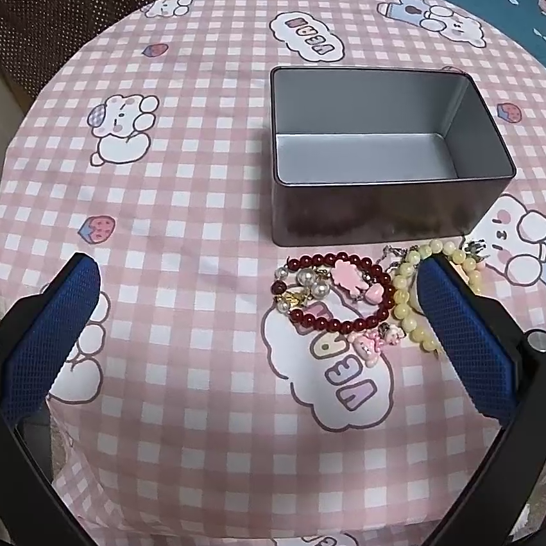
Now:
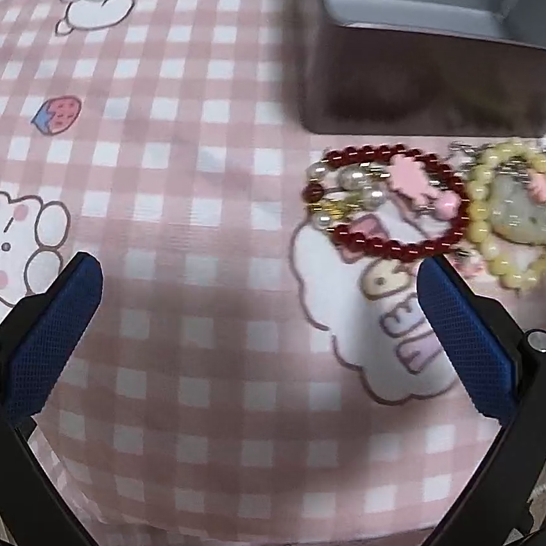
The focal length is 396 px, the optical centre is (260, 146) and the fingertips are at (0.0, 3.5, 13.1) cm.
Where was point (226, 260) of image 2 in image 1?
[218, 332]
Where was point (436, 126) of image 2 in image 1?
[374, 235]
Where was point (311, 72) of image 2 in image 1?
[274, 208]
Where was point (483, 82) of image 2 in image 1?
[412, 202]
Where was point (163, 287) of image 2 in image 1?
[175, 349]
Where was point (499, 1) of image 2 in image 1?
[438, 124]
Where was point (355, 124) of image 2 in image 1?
[310, 238]
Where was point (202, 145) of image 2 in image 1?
[202, 255]
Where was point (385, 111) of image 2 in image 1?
[333, 228]
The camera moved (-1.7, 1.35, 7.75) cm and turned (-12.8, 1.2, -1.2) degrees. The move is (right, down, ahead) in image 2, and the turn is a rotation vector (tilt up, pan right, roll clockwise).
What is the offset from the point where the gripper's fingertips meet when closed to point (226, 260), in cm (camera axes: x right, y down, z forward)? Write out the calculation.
In image 1: (218, 332)
Lens distortion: too large to triangulate
Depth by eye ≈ 14.8 cm
Right of the camera = (x - centre x) · depth / focal length = (226 - 260) · 14.8 / 396 = -1.3 cm
Down from the camera = (y - centre y) · depth / focal length = (260 - 146) · 14.8 / 396 = 4.3 cm
From the fingertips = (right, down, depth) - fingertips = (-1.3, 4.3, 14.8) - (0.0, 3.5, 13.1) = (-1.3, 0.8, 1.7) cm
If I closed now, would that point be between the fingertips? maybe
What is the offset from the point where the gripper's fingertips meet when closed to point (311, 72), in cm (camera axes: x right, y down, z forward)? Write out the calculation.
In image 1: (274, 208)
Lens distortion: small
With the camera's turn undone = (274, 208) rotated by (12.8, -1.2, 1.2) degrees = (265, 119)
Shift in y = 119 - 72 = 47 px
Pixels from centre = 119 - 146 = -27 px
Depth = (focal length · move down - pixels from centre · move ahead) / shift = (396 · 1.35 - (-27) · 7.75) / 47 = (534.6 - (-209.25)) / 47 = 743.85 / 47 = 15.8 cm
Right of the camera = (x - centre x) · depth / focal length = (311 - 260) · 15.8 / 396 = 2.0 cm
Down from the camera = (y - centre y) · depth / focal length = (72 - 146) · 15.8 / 396 = -3.0 cm
From the fingertips = (right, down, depth) - fingertips = (2.0, -3.0, 15.8) - (0.0, 3.5, 13.1) = (2.0, -6.5, 2.7) cm
If I closed now, would that point be between the fingertips? no
